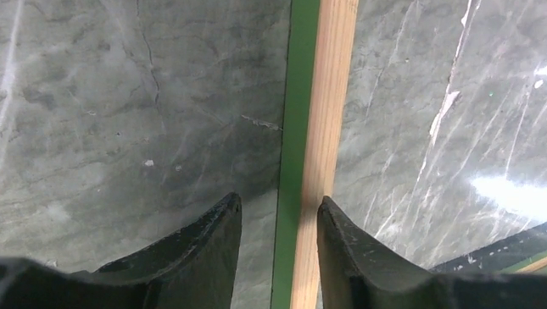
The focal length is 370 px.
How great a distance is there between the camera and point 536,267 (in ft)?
1.08

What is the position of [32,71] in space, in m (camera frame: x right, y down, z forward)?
(-0.070, -0.024, 0.109)

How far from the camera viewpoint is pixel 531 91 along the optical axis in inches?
8.73

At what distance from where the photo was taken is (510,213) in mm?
280

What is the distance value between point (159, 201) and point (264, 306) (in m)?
0.09

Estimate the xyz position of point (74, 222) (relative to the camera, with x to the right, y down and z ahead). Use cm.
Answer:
(-7.1, 2.4, 13.3)

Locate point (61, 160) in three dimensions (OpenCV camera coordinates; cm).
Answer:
(-6.9, 0.2, 12.3)

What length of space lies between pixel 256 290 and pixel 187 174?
3.21 inches

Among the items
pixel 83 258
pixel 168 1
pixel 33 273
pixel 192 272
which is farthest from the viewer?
pixel 83 258

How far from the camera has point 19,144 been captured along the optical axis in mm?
116

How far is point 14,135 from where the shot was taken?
0.11m

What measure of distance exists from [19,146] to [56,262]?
4.7cm

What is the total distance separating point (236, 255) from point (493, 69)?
0.17 m

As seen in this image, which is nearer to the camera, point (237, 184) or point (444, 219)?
point (237, 184)

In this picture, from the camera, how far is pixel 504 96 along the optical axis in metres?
0.21

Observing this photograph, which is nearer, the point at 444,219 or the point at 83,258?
the point at 83,258

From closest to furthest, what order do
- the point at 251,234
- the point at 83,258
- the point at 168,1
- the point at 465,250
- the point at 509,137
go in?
the point at 168,1 → the point at 83,258 → the point at 251,234 → the point at 509,137 → the point at 465,250

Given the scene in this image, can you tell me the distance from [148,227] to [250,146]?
5.1cm

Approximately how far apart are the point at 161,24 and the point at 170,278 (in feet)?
0.27

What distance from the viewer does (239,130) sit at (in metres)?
0.15

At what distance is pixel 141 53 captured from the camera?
0.12m

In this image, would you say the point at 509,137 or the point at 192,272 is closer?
the point at 192,272

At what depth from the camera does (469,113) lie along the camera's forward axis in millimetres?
204
